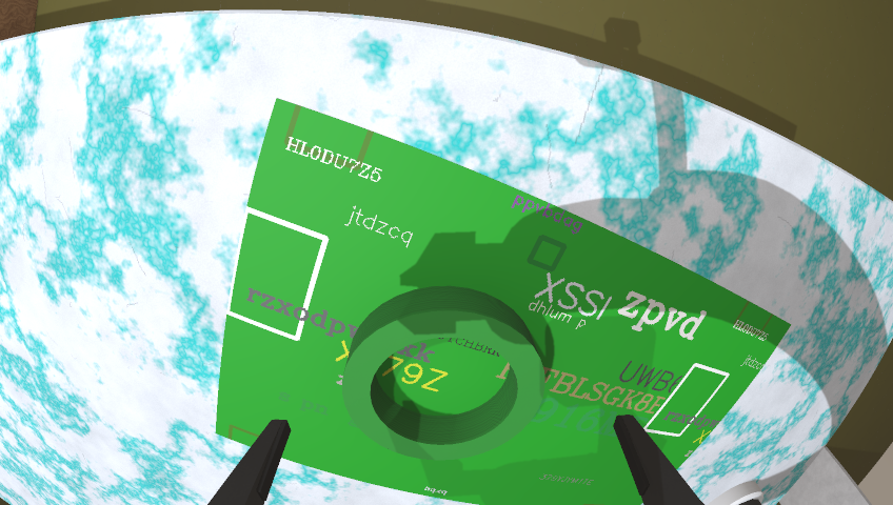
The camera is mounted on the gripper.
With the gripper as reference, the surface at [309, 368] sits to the left.
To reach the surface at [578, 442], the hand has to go right.
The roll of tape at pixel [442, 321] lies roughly 2.7 inches from the fingertips.
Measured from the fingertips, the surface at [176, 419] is 9.4 inches away.
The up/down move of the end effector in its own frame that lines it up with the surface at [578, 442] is 5.0 inches down.
